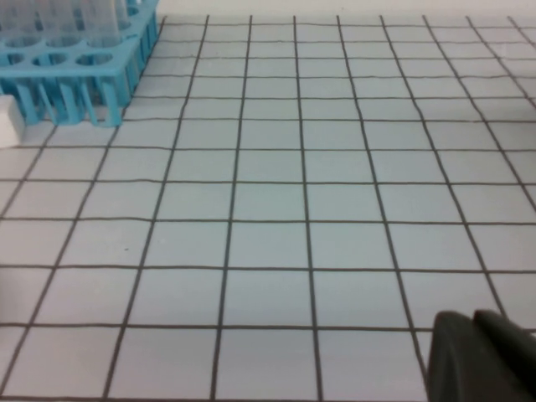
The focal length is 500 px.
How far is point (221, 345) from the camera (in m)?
0.25
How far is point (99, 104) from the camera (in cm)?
39.2
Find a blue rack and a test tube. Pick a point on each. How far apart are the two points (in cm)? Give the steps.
Blue rack: pixel (65, 84), depth ≈ 36.6 cm
Test tube: pixel (101, 33), depth ≈ 37.9 cm
Difference in the image plane ≈ 4.6 cm
Depth difference = 37.9 − 36.6 = 1.3 cm
Distance = √(difference in the image plane² + depth difference²) = √(4.6² + 1.3²) = 4.8 cm
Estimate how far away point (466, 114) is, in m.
0.41
